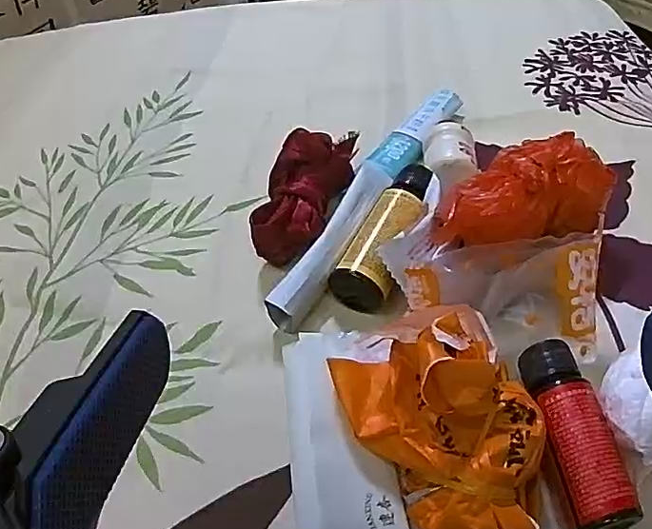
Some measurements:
> Point to a red-orange bag.
(x=529, y=187)
> Where in the image do you see a small red bottle, and how far from the camera (in millimeters)?
(x=582, y=444), 162 millimeters
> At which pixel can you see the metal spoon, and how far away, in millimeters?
I don't see any metal spoon in this image.
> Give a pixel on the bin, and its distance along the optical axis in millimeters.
I can't find the bin in this picture.
> Tell me how far it is between the spot at (x=96, y=163) and the flowered tablecloth at (x=15, y=126). No need to be exact.
They're about 101 millimeters apart.
> How do the dark red wad and the spot at (x=428, y=463) compare, which is closer to the camera?
Should be the spot at (x=428, y=463).
